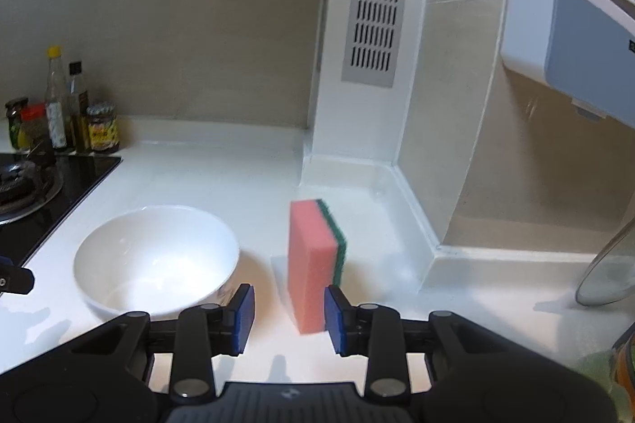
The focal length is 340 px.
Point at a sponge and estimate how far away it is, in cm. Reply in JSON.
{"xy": [317, 243], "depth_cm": 25.8}
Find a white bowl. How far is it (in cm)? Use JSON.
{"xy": [160, 261], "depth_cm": 34.7}
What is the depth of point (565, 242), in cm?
34.5
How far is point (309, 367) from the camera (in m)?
0.278
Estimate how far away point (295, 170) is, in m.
0.624
